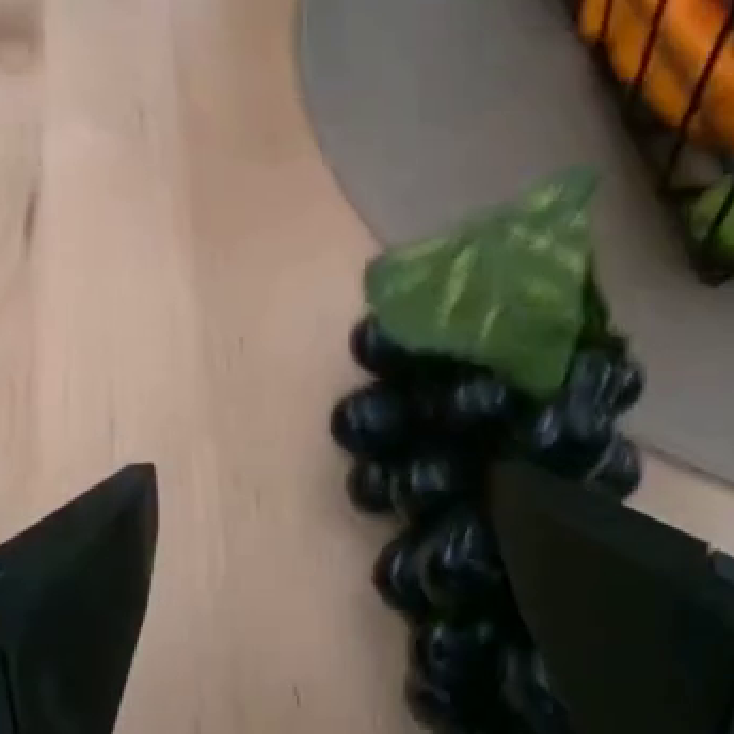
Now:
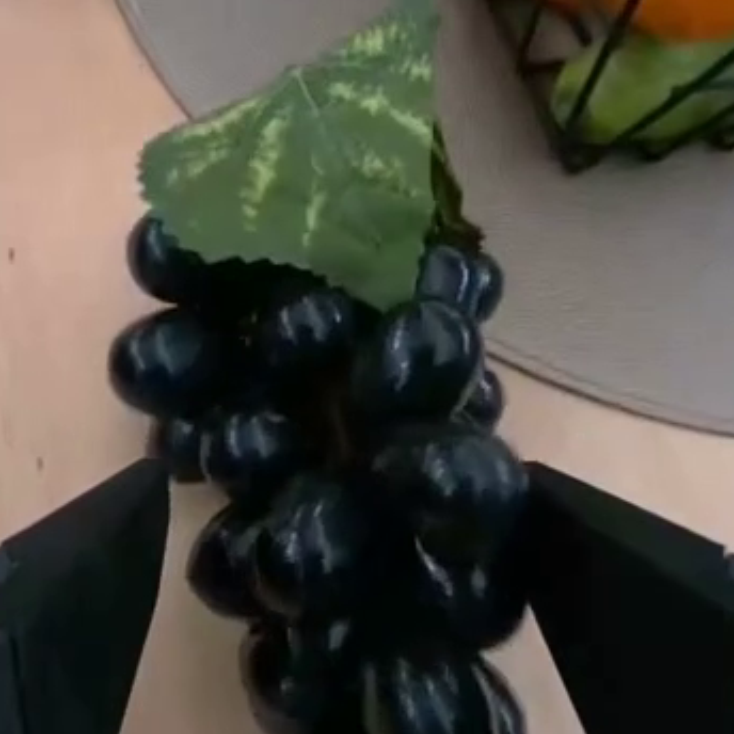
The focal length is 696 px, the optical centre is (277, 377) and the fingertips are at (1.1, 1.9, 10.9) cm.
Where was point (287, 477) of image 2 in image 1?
[450, 507]
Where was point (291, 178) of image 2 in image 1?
[475, 294]
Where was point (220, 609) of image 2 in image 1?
[394, 606]
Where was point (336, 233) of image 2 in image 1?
[505, 337]
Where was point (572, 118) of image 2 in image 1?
[708, 239]
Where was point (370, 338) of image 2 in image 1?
[525, 414]
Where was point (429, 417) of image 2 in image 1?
[570, 478]
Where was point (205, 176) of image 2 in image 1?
[413, 289]
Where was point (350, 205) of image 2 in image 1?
[518, 318]
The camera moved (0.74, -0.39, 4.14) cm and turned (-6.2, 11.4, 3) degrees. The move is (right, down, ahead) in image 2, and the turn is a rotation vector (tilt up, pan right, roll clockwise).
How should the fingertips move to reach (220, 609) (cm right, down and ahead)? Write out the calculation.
Match in image 1: (394, 606)
Lens distortion: small
With the camera's turn undone = (394, 606) rotated by (6.2, -11.4, -3) degrees = (262, 520)
Shift in y = 520 − 609 = -89 px
Pixels from centre = 520 − 377 = 143 px
Depth = (focal length × move down − pixels from centre × move ahead) ÷ shift = (696 × (-0.39) − 143 × 4.14) ÷ (-89) = (-271.44 − 592.02) ÷ (-89) = -863.46 ÷ (-89) = 9.7 cm
Right of the camera = (x − centre x) × depth ÷ focal length = (220 − 277) × 9.7 ÷ 696 = -0.8 cm
Down from the camera = (y − centre y) × depth ÷ focal length = (609 − 377) × 9.7 ÷ 696 = 3.2 cm
Offset = (right, down, depth) − fingertips = (-0.8, 3.2, 9.7) − (1.1, 1.9, 10.9) = (-1.9, 1.3, -1.2) cm
Between the fingers? yes
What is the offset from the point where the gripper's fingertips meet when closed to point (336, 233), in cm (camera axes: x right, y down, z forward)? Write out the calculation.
Match in image 1: (505, 337)
Lens distortion: small
With the camera's turn undone = (505, 337) rotated by (6.2, -11.4, -3) degrees = (357, 256)
Shift in y = 256 − 233 = 23 px
Pixels from centre = 256 − 377 = -121 px
Depth = (focal length × move down − pixels from centre × move ahead) ÷ shift = (696 × (-0.39) − (-121) × 4.14) ÷ 23 = (-271.44 − (-500.94)) ÷ 23 = 229.5 ÷ 23 = 10.0 cm
Right of the camera = (x − centre x) × depth ÷ focal length = (336 − 277) × 10.0 ÷ 696 = 0.8 cm
Down from the camera = (y − centre y) × depth ÷ focal length = (233 − 377) × 10.0 ÷ 696 = -2.1 cm
Offset = (right, down, depth) − fingertips = (0.8, -2.1, 10.0) − (1.1, 1.9, 10.9) = (-0.3, -4.0, -0.9) cm
Between the fingers? no
